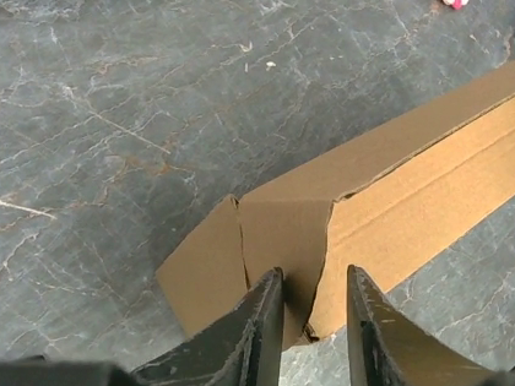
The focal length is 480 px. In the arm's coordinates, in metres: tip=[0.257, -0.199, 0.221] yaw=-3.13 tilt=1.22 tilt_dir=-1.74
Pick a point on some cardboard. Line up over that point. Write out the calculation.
Cardboard: at (381, 201)
Spot straight below the gripper: (306, 277)
Error right in the picture ~ 0.044 m
Error up in the picture ~ 0.038 m
Picture right, in the arm's axes = (cos(yaw), sin(yaw)) = (cos(-3.13), sin(-3.13)) = (-1.000, -0.012)
Picture up, in the arm's axes = (-sin(yaw), cos(yaw)) = (0.012, -1.000)
Move = error right * picture right + error up * picture up = 0.044 * (-1.000, -0.012) + 0.038 * (0.012, -1.000) = (-0.044, -0.039) m
Goal = tip + move = (0.257, -0.199) + (-0.044, -0.039) = (0.213, -0.238) m
Distance to move = sqrt((-0.044)**2 + (-0.039)**2) = 0.059 m
Lined up to begin with (within 0.02 m)? 0.059 >= 0.02, so no
